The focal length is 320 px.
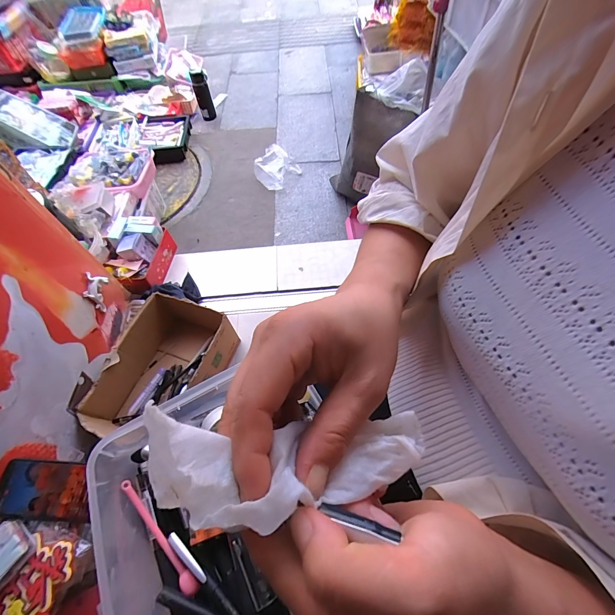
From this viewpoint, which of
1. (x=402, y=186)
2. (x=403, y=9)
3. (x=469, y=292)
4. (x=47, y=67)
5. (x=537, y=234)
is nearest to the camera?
(x=537, y=234)

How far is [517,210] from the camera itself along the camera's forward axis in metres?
0.179

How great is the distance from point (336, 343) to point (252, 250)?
0.870 meters

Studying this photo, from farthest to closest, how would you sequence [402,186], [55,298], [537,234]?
[55,298] > [402,186] > [537,234]

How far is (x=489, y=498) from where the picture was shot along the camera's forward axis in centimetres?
20.6

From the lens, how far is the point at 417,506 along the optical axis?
0.580ft

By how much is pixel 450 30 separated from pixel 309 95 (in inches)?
31.54

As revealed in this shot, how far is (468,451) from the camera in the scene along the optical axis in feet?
0.748

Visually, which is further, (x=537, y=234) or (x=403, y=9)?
(x=403, y=9)

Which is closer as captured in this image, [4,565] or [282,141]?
[4,565]

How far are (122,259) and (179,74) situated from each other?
51.42 inches

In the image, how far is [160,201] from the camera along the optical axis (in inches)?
48.59

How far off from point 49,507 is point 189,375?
13.99 inches

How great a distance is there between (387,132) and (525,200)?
1019 millimetres

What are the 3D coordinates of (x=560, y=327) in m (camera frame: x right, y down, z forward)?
(0.123, 0.010, 0.156)

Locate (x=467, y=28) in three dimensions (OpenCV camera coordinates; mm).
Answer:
(501, -871, 1007)

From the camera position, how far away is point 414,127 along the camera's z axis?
0.293 m

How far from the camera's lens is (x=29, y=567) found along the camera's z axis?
44.1 cm

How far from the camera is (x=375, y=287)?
0.208 metres

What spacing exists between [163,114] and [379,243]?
167.1cm

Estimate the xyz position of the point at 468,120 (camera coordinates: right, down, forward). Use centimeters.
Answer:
(10.5, -12.2, 21.0)

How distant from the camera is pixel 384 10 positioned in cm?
172.7
